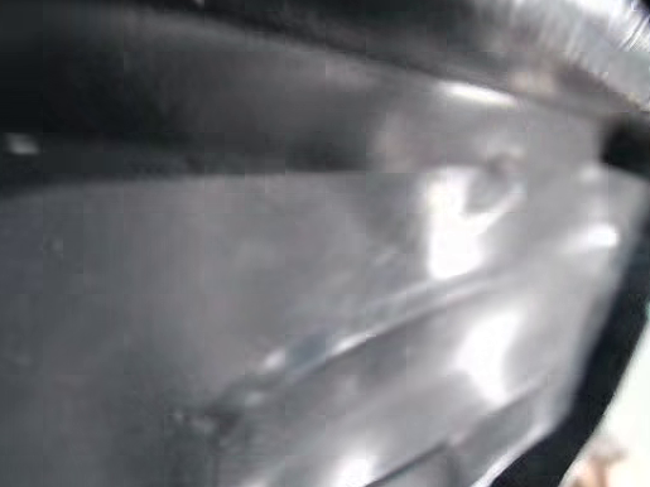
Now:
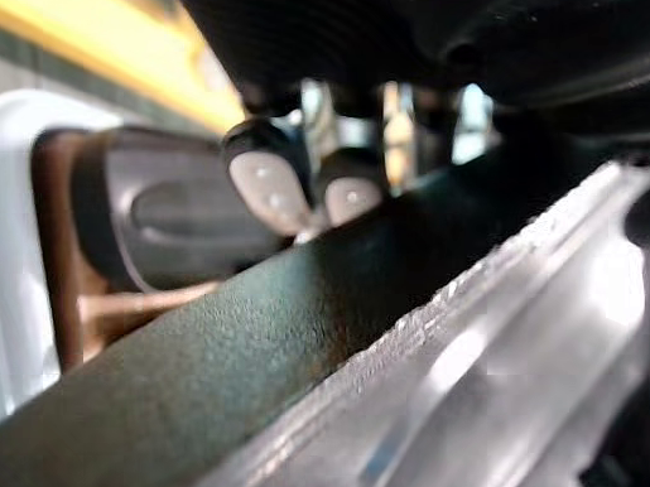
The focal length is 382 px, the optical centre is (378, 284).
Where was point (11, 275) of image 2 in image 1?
out of view
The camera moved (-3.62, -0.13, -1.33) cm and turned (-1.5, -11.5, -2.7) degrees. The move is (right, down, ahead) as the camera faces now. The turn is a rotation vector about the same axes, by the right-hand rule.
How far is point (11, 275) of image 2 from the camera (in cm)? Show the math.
Match in image 1: out of view, so can't triangulate
Estimated depth ≈ 24.6 cm
